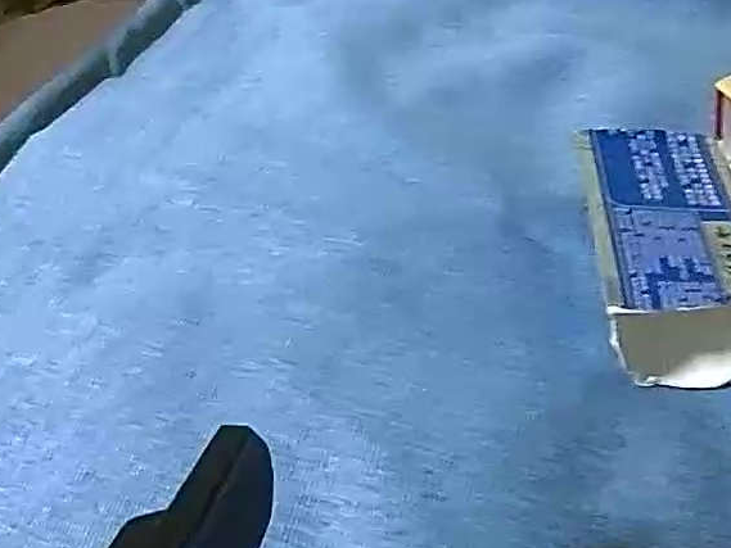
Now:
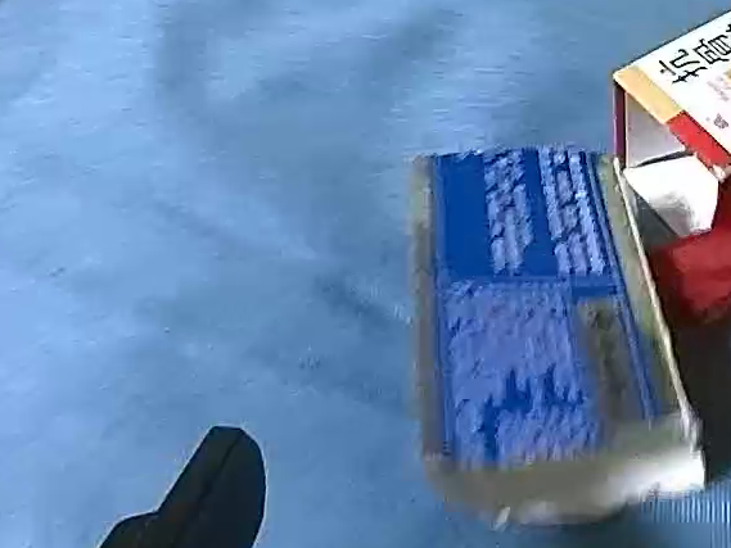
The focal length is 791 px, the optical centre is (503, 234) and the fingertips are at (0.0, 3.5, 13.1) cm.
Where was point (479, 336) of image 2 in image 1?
[639, 237]
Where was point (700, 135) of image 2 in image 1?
out of view
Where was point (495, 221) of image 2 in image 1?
[640, 172]
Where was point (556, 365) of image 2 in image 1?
[694, 255]
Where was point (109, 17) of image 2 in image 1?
[288, 37]
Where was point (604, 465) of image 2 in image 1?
[730, 324]
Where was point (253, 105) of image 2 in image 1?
[426, 105]
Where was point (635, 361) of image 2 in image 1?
out of view
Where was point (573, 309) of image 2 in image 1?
[701, 226]
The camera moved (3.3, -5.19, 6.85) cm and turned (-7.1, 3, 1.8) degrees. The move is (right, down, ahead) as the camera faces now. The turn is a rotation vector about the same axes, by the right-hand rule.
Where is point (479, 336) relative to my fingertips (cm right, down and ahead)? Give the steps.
Match in image 1: (639, 237)
Lens distortion: small
With the camera's turn undone = (639, 237) rotated by (7.1, -3, -1.8) degrees = (596, 135)
Disparity in y = 135 - 336 = -201 px
Pixels from centre = 135 - 234 = -99 px
Depth = (focal length * move down - pixels from centre * move ahead) / disparity = (791 * (-5.19) - (-99) * 6.85) / (-201) = (-4105.29 - (-678.15)) / (-201) = -3427.14 / (-201) = 17.1 cm
Right of the camera = (x - centre x) * depth / focal length = (479 - 503) * 17.1 / 791 = -0.5 cm
Down from the camera = (y - centre y) * depth / focal length = (336 - 234) * 17.1 / 791 = 2.2 cm
Offset = (right, down, depth) - fingertips = (-0.5, 2.2, 17.1) - (0.0, 3.5, 13.1) = (-0.5, -1.3, 4.0) cm
Would the fingertips close on that exact spot? no
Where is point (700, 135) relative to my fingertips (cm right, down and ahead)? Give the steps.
Match in image 1: out of view, so can't triangulate
Estimated depth: about 20.6 cm
Right of the camera: about 5.3 cm
Down from the camera: about -2.7 cm
Offset = (right, down, depth) - fingertips = (5.3, -2.7, 20.6) - (0.0, 3.5, 13.1) = (5.3, -6.2, 7.5) cm
Would the fingertips close on that exact spot? no
